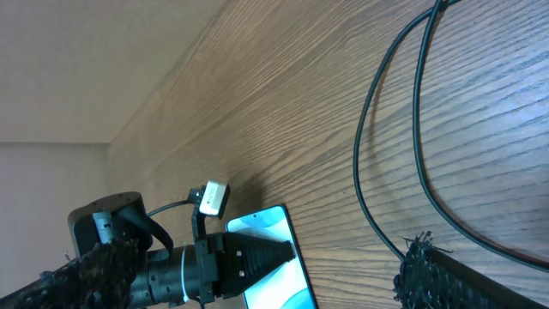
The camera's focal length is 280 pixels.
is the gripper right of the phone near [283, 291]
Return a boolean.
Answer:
False
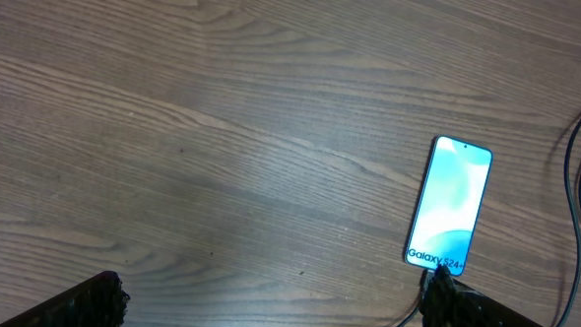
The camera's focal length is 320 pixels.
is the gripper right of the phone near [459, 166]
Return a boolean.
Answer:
False
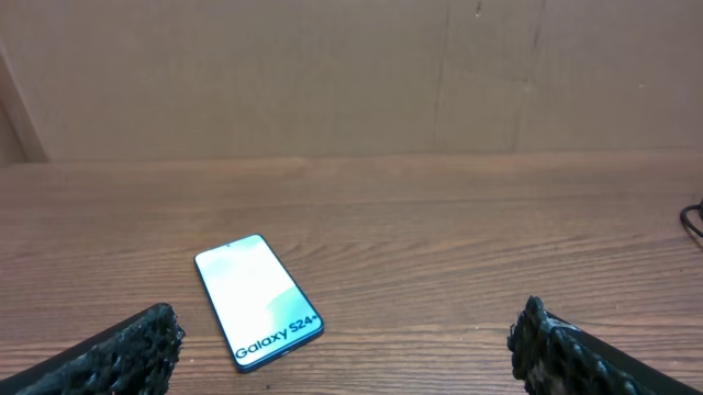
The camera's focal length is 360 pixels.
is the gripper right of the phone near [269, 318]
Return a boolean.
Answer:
True
